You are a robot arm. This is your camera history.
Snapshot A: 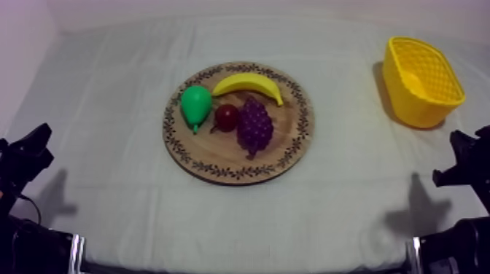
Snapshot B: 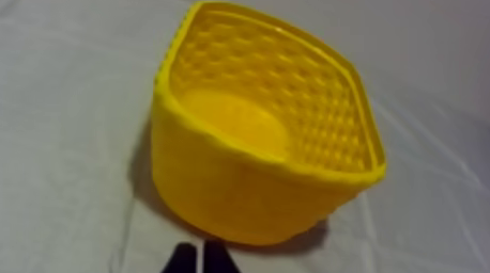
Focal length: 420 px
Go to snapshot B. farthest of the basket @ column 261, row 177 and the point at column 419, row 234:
point at column 419, row 234
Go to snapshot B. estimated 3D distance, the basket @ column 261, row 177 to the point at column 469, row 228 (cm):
36.5
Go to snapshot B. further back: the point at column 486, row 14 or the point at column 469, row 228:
point at column 486, row 14
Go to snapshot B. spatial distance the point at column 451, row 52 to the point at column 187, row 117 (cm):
60.9
